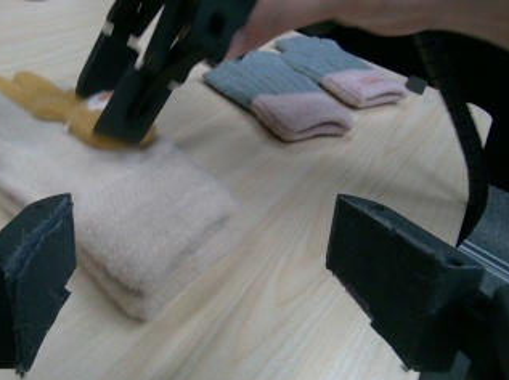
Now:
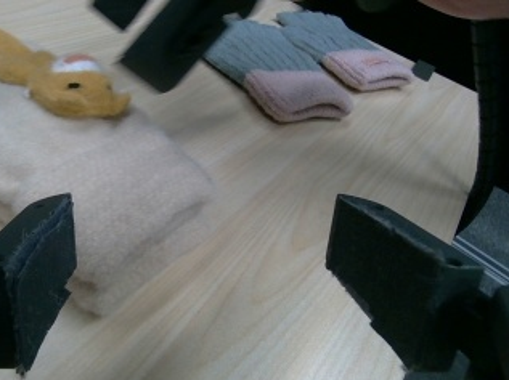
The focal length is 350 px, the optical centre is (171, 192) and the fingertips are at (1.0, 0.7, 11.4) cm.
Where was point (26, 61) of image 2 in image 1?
[60, 99]
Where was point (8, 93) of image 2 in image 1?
[49, 130]
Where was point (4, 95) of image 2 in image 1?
[45, 131]
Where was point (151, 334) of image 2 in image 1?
[190, 335]
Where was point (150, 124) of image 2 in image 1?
[175, 150]
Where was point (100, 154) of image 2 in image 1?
[136, 178]
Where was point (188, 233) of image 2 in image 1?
[216, 244]
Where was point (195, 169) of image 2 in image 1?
[219, 187]
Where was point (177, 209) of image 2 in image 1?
[208, 223]
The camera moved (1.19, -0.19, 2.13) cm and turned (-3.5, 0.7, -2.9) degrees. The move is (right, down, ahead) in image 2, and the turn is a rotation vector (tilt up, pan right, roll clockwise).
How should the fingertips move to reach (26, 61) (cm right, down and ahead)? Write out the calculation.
Same point in image 1: (60, 99)
Lens distortion: small
With the camera's turn undone = (60, 99) rotated by (3.5, -0.7, 2.9) degrees = (59, 70)
Shift in x = 59 - 26 = 33 px
Pixels from centre = 59 - 171 = -112 px
Depth = (focal length * move right - pixels from centre * move ahead) / shift = (350 * 1.19 - (-112) * 2.13) / 33 = (416.5 - (-238.56)) / 33 = 655.06 / 33 = 19.9 cm
Right of the camera = (x - centre x) * depth / focal length = (26 - 171) * 19.9 / 350 = -8.2 cm
Down from the camera = (y - centre y) * depth / focal length = (61 - 192) * 19.9 / 350 = -7.4 cm
Offset = (right, down, depth) - fingertips = (-8.2, -7.4, 19.9) - (1.0, 0.7, 11.4) = (-9.2, -8.1, 8.5) cm
If I closed now, would that point be between the fingertips? no
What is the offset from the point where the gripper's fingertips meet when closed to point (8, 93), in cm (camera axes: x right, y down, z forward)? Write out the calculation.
Same point in image 1: (49, 130)
Lens distortion: small
With the camera's turn undone = (49, 130) rotated by (3.5, -0.7, 2.9) degrees = (46, 101)
Shift in x = 46 - 8 = 38 px
Pixels from centre = 46 - 171 = -125 px
Depth = (focal length * move right - pixels from centre * move ahead) / shift = (350 * 1.19 - (-125) * 2.13) / 38 = (416.5 - (-266.25)) / 38 = 682.75 / 38 = 18.0 cm
Right of the camera = (x - centre x) * depth / focal length = (8 - 171) * 18.0 / 350 = -8.4 cm
Down from the camera = (y - centre y) * depth / focal length = (93 - 192) * 18.0 / 350 = -5.1 cm
Offset = (right, down, depth) - fingertips = (-8.4, -5.1, 18.0) - (1.0, 0.7, 11.4) = (-9.4, -5.8, 6.6) cm
If I closed now, would that point be between the fingertips? no
